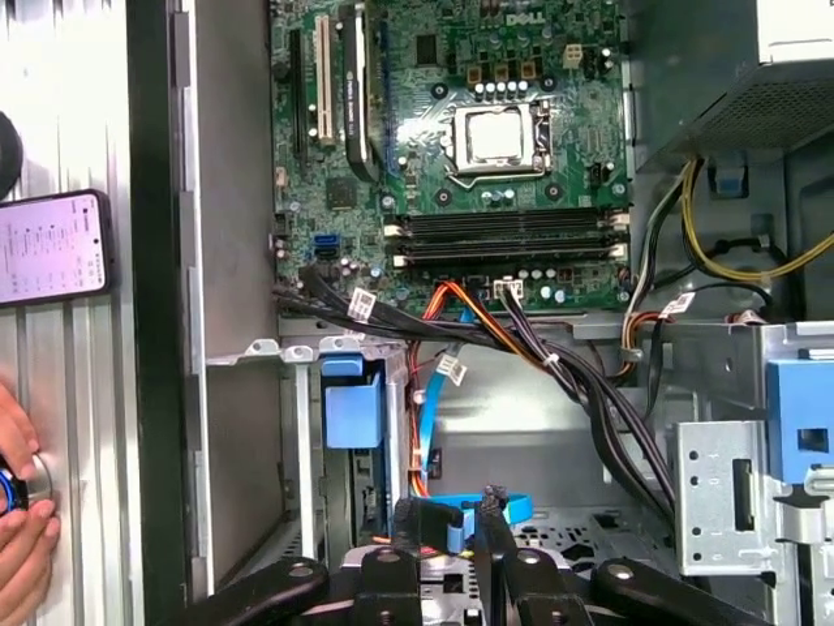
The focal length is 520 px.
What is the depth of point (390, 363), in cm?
24.3
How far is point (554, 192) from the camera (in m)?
0.349
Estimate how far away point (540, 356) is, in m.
0.294
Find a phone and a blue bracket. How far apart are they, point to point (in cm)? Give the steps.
Phone: at (54, 235), depth ≈ 38.4 cm
Blue bracket: at (800, 420), depth ≈ 19.1 cm
Gap in the image plane ≈ 42.8 cm
Depth gap = 38.4 - 19.1 = 19.3 cm
Total distance = sqrt(gap in the image plane^2 + depth gap^2) = sqrt(42.8^2 + 19.3^2) = 47.0 cm
